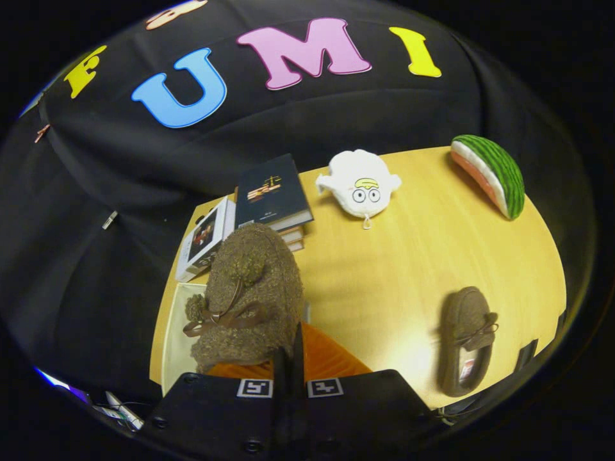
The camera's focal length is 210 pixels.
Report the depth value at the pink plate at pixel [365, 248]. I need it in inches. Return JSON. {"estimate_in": null}
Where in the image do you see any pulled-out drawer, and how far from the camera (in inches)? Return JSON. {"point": null, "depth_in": null}
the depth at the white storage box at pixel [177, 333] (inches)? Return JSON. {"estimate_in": 10.0}
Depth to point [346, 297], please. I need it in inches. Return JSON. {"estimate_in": 15.1}
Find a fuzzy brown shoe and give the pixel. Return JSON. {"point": [250, 288]}
